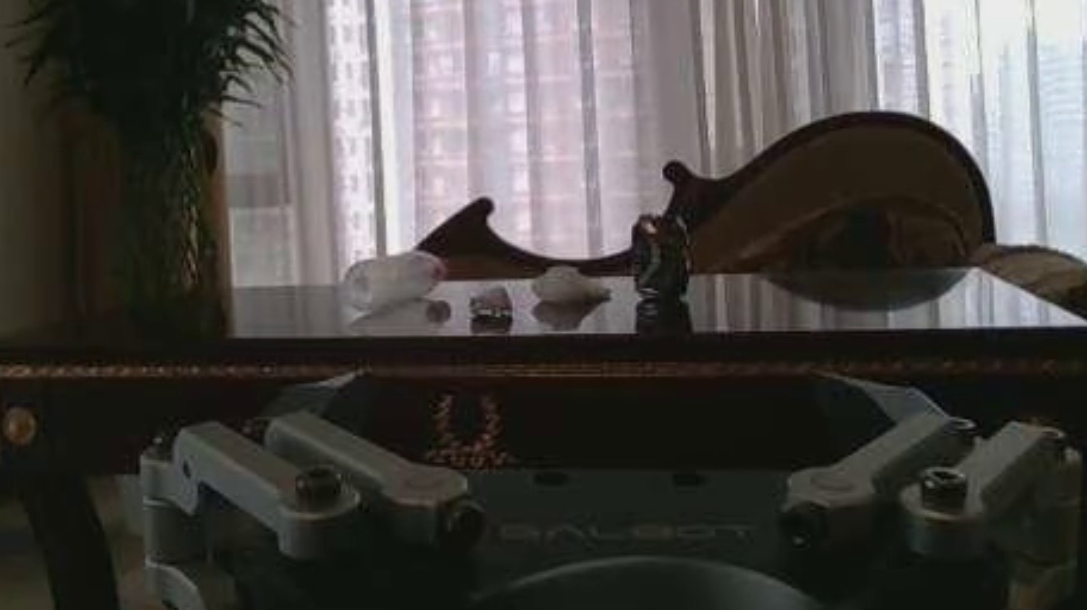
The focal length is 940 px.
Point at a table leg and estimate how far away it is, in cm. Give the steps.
Pixel: (67, 527)
Edge pixels: (55, 609), (116, 599)
Apparent size = √((116 - 55)² + (609 - 599)²) = 62 px
Real size ≈ 6.8 cm
Depth = focal length × real size / apparent size = 940 × 6.8 / 62 = 103.1 cm
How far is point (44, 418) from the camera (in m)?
1.014
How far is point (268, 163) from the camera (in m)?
3.425
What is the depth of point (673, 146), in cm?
314.0
